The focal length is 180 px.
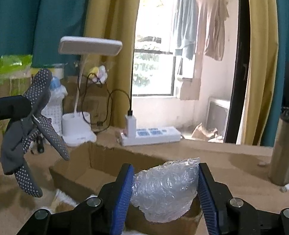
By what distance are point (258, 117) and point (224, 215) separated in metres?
1.065

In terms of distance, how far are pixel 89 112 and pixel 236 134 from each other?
1136 millimetres

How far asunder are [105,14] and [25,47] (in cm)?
36.4

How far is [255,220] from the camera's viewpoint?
0.183 feet

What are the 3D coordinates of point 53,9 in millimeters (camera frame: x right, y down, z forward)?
(-390, -446, 602)

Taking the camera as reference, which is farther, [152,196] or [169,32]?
[169,32]

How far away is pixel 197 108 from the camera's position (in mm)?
2472

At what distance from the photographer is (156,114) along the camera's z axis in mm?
2499

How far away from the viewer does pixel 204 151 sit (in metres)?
0.505

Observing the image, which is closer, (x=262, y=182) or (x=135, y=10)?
(x=262, y=182)

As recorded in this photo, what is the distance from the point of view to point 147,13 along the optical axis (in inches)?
68.59

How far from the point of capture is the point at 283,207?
0.248 m

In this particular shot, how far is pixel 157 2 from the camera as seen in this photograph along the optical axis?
64.73 inches

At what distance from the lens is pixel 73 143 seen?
49.9 cm

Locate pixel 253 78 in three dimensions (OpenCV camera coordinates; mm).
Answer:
(594, -221, 872)

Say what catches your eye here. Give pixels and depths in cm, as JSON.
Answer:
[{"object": "white desk lamp", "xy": [90, 46], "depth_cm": 38.1}, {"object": "box", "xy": [96, 163], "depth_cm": 38.9}]

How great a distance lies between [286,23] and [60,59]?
158.7 centimetres
